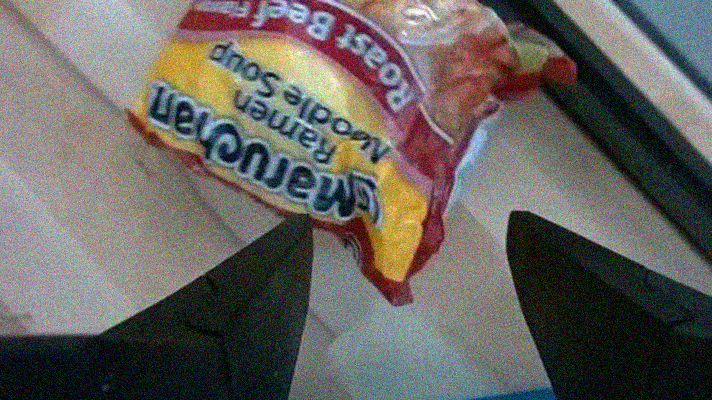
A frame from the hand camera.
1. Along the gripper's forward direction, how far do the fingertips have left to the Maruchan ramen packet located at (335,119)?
approx. 0.042m
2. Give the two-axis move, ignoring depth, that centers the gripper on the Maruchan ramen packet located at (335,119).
0.023m left, 0.017m up
